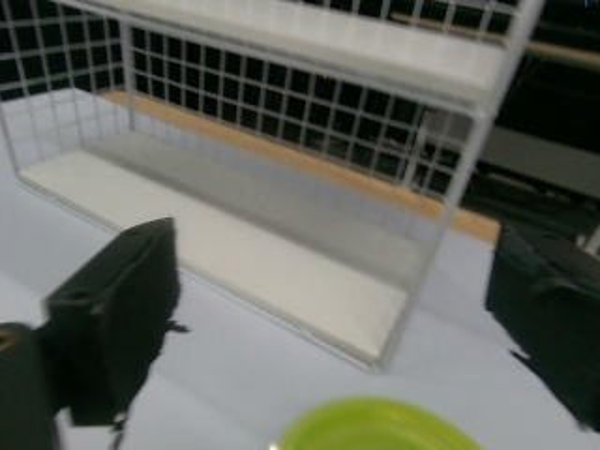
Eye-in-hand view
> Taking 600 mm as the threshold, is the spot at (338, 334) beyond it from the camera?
Nope.
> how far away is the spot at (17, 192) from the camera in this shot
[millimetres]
The spot at (17, 192) appears at a camera distance of 399 mm.
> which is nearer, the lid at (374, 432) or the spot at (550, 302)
Weighing the lid at (374, 432) against the spot at (550, 302) for camera distance, the nearer is the spot at (550, 302).
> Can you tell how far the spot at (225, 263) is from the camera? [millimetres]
The spot at (225, 263) lies at roughly 337 mm from the camera.
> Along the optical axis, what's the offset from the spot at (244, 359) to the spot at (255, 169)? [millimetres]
The depth of the spot at (255, 169) exceeds that of the spot at (244, 359) by 201 mm.
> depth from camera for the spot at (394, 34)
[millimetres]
The spot at (394, 34) has a depth from the camera of 269 mm.
